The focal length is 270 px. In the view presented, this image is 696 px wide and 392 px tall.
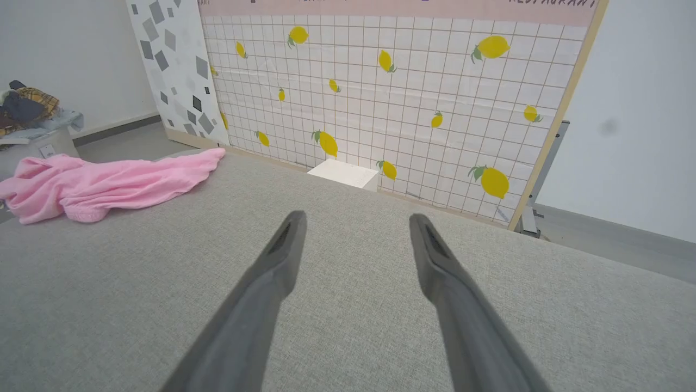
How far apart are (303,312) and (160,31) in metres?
1.498

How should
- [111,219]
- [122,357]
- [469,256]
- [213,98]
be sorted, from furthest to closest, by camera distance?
[213,98] > [111,219] > [469,256] > [122,357]

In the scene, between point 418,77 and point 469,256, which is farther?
point 418,77

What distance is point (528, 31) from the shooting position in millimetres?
620

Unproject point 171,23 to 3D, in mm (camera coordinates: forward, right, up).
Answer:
(1130, -763, 738)

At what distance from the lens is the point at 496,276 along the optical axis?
0.290 metres

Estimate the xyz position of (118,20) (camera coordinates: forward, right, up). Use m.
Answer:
(1.513, -1.356, 1.023)

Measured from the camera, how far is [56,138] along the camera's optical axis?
3.683 feet

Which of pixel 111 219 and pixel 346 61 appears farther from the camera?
pixel 346 61

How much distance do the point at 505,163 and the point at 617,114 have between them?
33.8 centimetres

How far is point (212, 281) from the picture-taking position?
0.274 m

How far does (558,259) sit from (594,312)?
8.0 centimetres

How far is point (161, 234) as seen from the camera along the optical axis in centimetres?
33.6

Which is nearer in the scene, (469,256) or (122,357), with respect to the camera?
(122,357)

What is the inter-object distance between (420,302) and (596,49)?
0.885m

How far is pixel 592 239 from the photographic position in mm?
902

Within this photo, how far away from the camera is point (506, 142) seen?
749 mm

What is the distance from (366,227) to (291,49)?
2.722 ft

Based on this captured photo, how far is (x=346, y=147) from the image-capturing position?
1023 millimetres

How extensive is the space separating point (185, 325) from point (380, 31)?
32.97 inches

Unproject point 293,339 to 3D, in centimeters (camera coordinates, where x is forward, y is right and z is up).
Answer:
(22.6, -4.5, -12.3)

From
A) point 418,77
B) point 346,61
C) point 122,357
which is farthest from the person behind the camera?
point 346,61

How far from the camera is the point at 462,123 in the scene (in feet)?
2.572
